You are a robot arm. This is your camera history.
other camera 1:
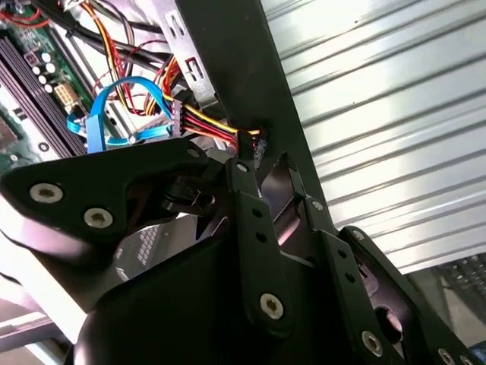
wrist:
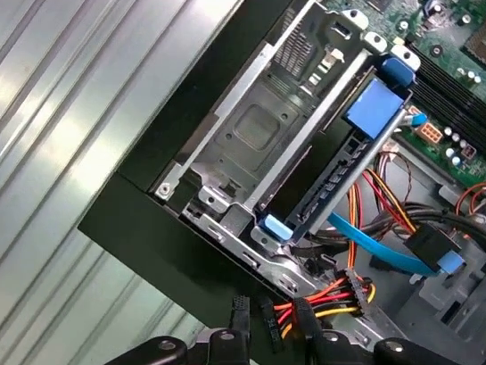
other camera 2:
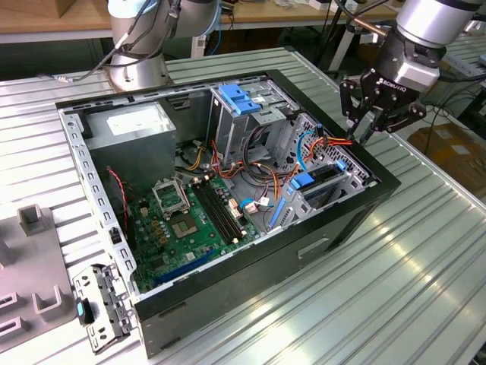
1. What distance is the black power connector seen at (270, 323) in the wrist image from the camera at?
around 0.166m
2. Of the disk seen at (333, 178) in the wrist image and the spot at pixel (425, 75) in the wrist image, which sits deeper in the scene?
the spot at pixel (425, 75) in the wrist image
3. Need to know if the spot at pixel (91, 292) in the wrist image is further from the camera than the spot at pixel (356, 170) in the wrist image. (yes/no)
yes
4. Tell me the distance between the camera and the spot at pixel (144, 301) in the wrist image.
around 0.359m
